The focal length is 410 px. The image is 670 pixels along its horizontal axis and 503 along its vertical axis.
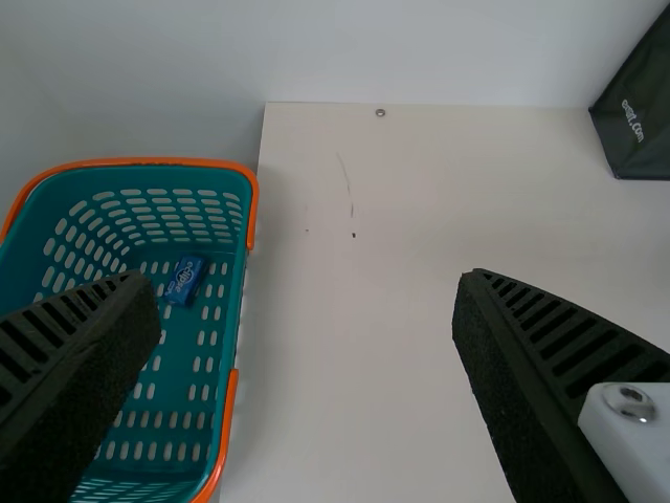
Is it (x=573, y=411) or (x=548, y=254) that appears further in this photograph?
(x=548, y=254)

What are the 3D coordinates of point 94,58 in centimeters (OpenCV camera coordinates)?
(-32.5, -25.2, 54.6)

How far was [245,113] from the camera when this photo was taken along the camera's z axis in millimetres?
632

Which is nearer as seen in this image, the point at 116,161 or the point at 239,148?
the point at 116,161

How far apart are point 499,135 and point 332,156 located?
0.246 metres

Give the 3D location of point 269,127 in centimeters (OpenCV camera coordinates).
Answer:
(-9.5, -17.0, 59.1)

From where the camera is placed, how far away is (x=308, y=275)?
1.585 feet

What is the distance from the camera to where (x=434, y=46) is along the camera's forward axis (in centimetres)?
53.3

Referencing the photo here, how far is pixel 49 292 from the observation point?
47.8 centimetres

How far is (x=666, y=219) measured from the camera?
1.720 ft

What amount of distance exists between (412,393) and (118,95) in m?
0.577

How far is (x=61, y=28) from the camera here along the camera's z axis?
0.512 metres

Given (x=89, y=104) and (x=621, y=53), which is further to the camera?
(x=89, y=104)

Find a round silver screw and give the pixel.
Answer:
[629, 401]

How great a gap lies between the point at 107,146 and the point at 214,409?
471 mm

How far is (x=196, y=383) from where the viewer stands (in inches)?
21.91

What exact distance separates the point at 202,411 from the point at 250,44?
48.7 centimetres

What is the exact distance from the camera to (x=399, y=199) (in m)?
0.534
